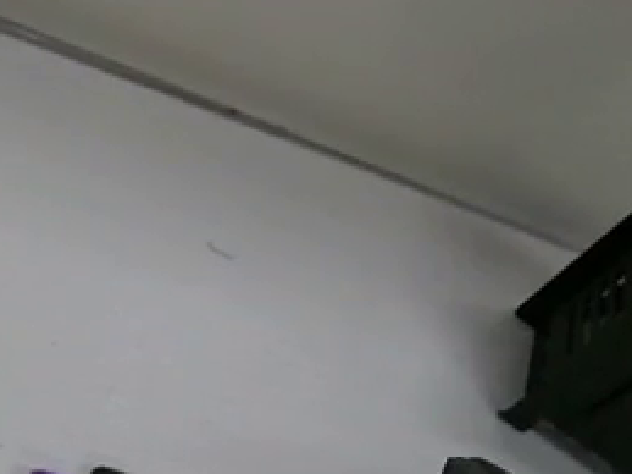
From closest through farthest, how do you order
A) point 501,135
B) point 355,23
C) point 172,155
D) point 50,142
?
point 50,142 → point 172,155 → point 355,23 → point 501,135

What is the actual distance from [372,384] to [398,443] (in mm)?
38

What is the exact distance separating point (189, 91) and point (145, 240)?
149mm

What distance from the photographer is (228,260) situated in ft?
1.789

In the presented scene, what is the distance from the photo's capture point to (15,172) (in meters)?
0.498

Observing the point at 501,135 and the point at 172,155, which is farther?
the point at 501,135

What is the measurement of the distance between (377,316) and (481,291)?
4.32 inches

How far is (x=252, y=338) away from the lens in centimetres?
51.6

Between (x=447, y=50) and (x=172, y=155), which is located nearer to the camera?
(x=172, y=155)

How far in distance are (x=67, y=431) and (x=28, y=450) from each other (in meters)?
0.022

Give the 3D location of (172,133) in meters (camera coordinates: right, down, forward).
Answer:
(-0.089, -0.063, 0.592)

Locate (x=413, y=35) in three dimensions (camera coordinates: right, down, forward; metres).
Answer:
(0.059, -0.124, 0.634)

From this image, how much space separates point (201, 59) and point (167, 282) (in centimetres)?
18.3

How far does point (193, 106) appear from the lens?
0.622 metres

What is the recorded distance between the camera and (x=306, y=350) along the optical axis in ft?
1.746

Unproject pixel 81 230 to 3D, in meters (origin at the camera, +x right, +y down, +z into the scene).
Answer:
(-0.123, -0.003, 0.496)

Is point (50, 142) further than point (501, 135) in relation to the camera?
No

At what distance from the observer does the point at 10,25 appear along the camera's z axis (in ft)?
1.887

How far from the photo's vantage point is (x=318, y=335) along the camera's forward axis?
54.6 cm

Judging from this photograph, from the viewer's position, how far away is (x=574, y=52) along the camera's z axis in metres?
0.660

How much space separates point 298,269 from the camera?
57.5cm

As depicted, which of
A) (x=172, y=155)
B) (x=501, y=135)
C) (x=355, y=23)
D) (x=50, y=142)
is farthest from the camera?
(x=501, y=135)

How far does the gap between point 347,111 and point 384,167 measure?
0.203 ft
